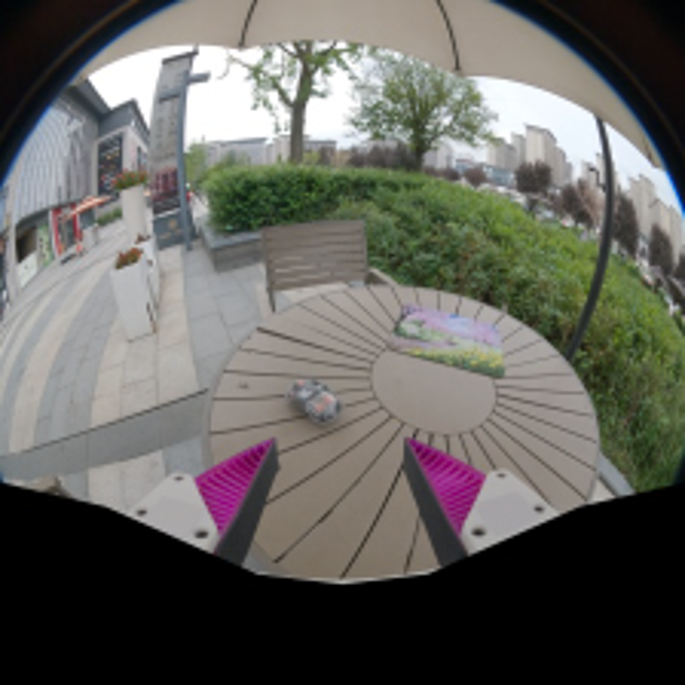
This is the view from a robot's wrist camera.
Operator: When you look at this picture and think about how far things are from the camera, which would you say is nearer, point x=227, y=227 or point x=129, y=261?
Robot: point x=129, y=261
Operator: Work out which of point x=255, y=301 and point x=261, y=185 is closer to the camera.
Robot: point x=255, y=301
Operator: Tell me which of point x=209, y=417 and point x=426, y=151 sits nearer to the lens.
Robot: point x=209, y=417
Operator: Could you estimate how far point x=414, y=515 is from the camera (cm)? Digits only.
Robot: 28
Operator: Judging from the image, how far is point x=255, y=301 from point x=209, y=417 (cm)? Digits only.
Robot: 216
Operator: I'd like to know the distance between point x=414, y=515 and point x=426, y=151. (in cm) Digits only.
Robot: 677
